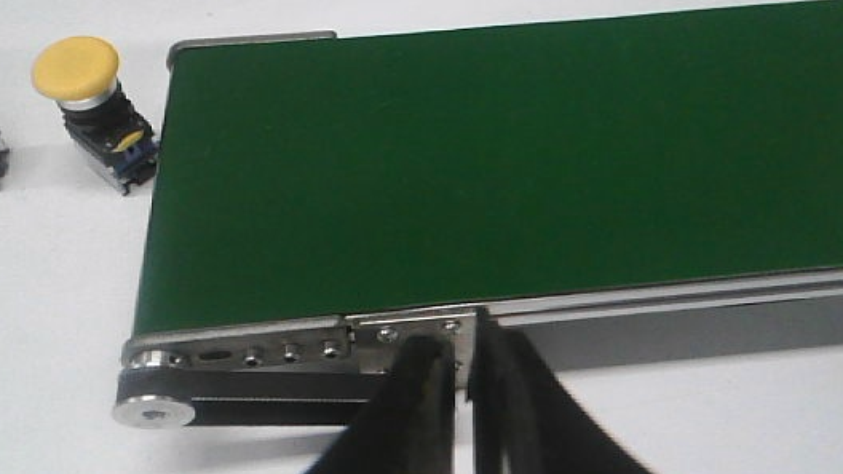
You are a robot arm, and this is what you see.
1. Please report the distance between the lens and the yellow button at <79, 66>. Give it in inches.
around 14.1 in
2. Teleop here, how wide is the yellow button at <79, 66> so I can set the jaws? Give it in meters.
around 0.037 m
